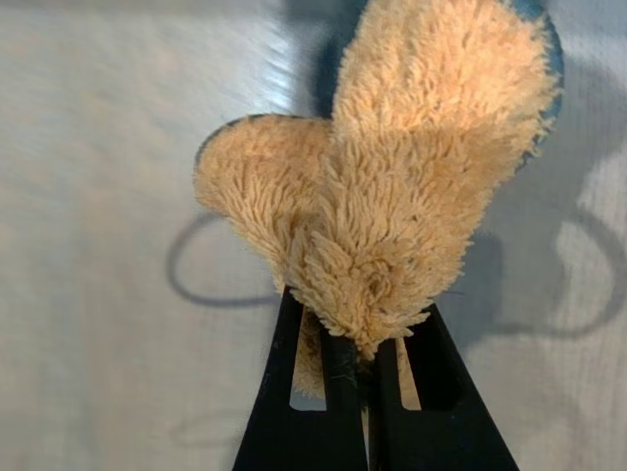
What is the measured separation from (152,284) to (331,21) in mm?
194

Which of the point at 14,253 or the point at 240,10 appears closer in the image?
the point at 240,10

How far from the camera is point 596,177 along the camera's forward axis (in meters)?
0.293

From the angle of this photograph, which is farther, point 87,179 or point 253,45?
point 87,179

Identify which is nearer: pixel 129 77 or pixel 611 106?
pixel 611 106

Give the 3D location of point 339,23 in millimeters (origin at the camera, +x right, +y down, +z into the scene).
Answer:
(13, -109, 297)

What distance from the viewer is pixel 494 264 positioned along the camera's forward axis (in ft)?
1.044

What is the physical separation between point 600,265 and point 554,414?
10.0cm

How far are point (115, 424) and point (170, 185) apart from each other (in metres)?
0.189

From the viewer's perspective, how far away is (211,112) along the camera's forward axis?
12.67 inches

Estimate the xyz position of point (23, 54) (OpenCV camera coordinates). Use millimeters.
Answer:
(-171, -106, 330)

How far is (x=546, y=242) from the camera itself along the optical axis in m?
0.309

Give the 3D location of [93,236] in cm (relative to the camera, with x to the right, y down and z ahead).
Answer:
(-14.2, 0.1, 35.7)

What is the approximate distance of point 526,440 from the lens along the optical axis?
0.348 meters

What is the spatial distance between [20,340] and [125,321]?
86mm

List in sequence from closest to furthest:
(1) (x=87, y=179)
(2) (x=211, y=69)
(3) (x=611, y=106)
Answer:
1. (3) (x=611, y=106)
2. (2) (x=211, y=69)
3. (1) (x=87, y=179)

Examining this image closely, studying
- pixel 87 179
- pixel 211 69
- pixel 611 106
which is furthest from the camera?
pixel 87 179

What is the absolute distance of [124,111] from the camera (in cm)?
33.0

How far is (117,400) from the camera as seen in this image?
15.42 inches

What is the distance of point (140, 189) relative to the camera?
13.48 inches

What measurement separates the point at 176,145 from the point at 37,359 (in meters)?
0.195

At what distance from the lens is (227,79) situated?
0.315 metres

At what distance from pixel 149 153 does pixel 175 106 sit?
0.033 m
